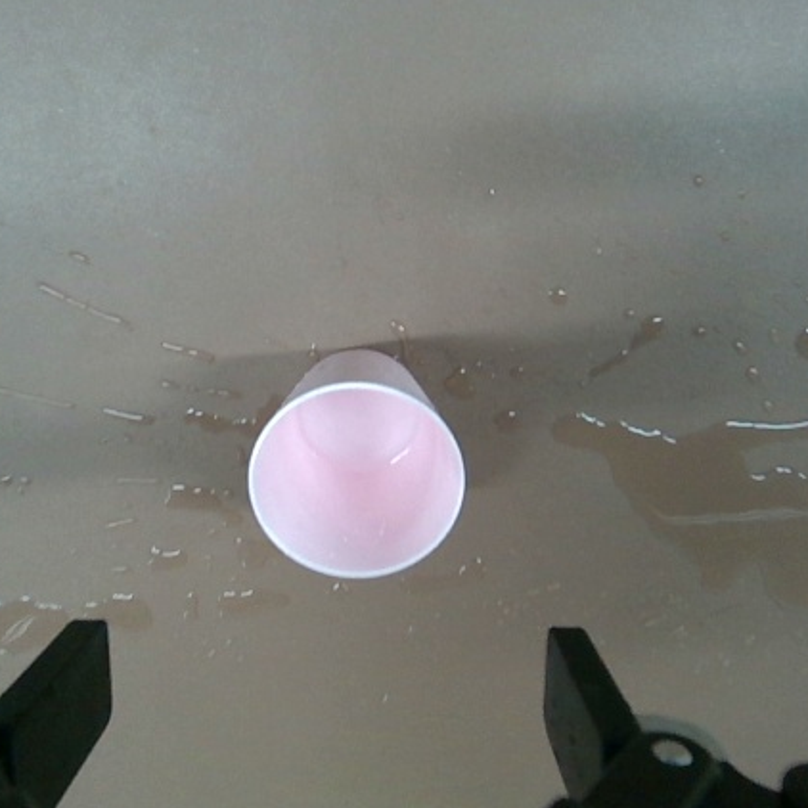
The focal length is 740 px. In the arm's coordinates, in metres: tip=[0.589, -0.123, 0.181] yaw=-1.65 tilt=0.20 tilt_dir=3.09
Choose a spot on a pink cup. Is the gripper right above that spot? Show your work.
Pink cup: at (355, 464)
Going straight down, the gripper lands at: (349, 410)
Offset right in the picture ≈ 0.001 m
Offset up in the picture ≈ -0.026 m
Picture right, in the arm's axes = (cos(yaw), sin(yaw)) = (cos(-1.65), sin(-1.65)) = (-0.079, -0.997)
Picture up, in the arm's axes = (-sin(yaw), cos(yaw)) = (0.997, -0.079)
Move = offset right × picture right + offset up × picture up = 0.001 × (-0.079, -0.997) + (-0.026) × (0.997, -0.079) = (-0.026, 0.001) m
Target = tip + move = (0.589, -0.123) + (-0.026, 0.001) = (0.563, -0.122) m
Length of the move = √((-0.026)² + 0.001²) = 0.026 m
Lined up (within 0.02 m)? 0.026 ≥ 0.02, so no
